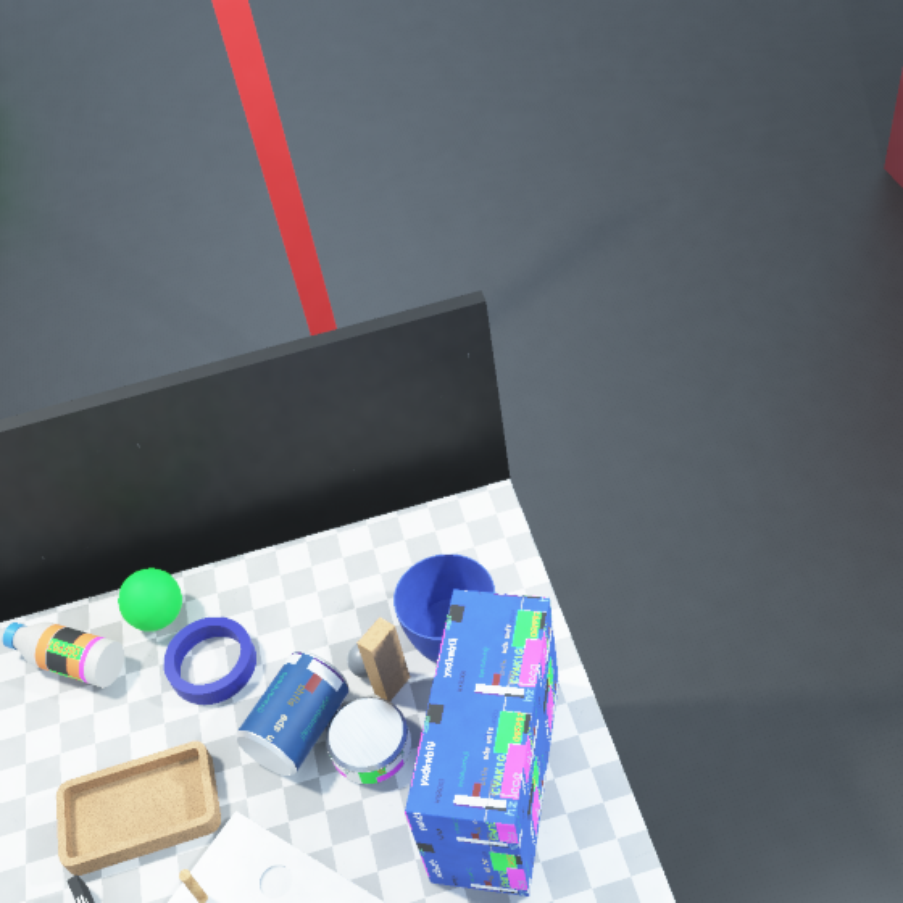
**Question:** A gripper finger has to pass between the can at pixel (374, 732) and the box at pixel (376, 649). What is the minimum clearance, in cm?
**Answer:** 1 cm

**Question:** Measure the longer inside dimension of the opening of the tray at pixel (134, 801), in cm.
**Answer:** 14 cm

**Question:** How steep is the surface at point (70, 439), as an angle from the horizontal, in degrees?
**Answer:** 90°

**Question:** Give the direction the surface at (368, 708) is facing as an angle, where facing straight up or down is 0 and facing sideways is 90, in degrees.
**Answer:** 1°

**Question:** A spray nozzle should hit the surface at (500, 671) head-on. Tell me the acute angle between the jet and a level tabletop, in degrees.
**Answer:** 90°

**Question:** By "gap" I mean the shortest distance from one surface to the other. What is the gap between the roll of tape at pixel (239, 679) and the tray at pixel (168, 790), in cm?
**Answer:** 6 cm

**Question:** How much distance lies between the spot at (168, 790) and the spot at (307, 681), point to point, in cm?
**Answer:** 19 cm

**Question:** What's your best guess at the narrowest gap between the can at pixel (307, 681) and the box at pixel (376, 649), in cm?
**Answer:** 2 cm

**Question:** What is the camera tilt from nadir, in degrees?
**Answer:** 42°

